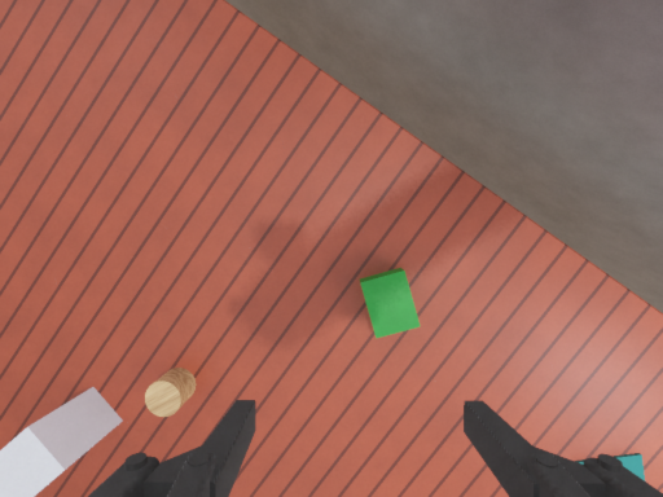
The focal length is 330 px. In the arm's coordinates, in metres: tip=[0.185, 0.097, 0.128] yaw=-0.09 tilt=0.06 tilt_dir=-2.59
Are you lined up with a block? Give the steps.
Block: at (390, 302)
Spot straight below the gripper: (352, 293)
Offset right in the picture: about 0.036 m
Offset up in the picture: about -0.003 m
Picture right, in the arm's axes = (cos(yaw), sin(yaw)) = (cos(-0.09), sin(-0.09)) = (0.996, -0.090)
Picture up, in the arm's axes = (-sin(yaw), cos(yaw)) = (0.090, 0.996)
Move = offset right * picture right + offset up * picture up = 0.036 * (0.996, -0.090) + (-0.003) * (0.090, 0.996) = (0.036, -0.006) m
New position = tip + move = (0.185, 0.097) + (0.036, -0.006) = (0.221, 0.091) m
Length of the move = sqrt(0.036^2 + (-0.006)^2) = 0.036 m
Lined up (within 0.02 m)? 0.036 >= 0.02, so no
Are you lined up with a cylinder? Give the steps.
Cylinder: at (170, 392)
Spot straight below the gripper: (352, 293)
Offset right in the picture: about -0.177 m
Offset up in the picture: about -0.093 m
Picture right, in the arm's axes = (cos(yaw), sin(yaw)) = (cos(-0.09), sin(-0.09)) = (0.996, -0.090)
Picture up, in the arm's axes = (-sin(yaw), cos(yaw)) = (0.090, 0.996)
Move = offset right * picture right + offset up * picture up = -0.177 * (0.996, -0.090) + (-0.093) * (0.090, 0.996) = (-0.185, -0.077) m
New position = tip + move = (0.185, 0.097) + (-0.185, -0.077) = (0.000, 0.020) m
Length of the move = sqrt((-0.185)^2 + (-0.077)^2) = 0.200 m
Lined up (within 0.02 m)? 0.200 >= 0.02, so no
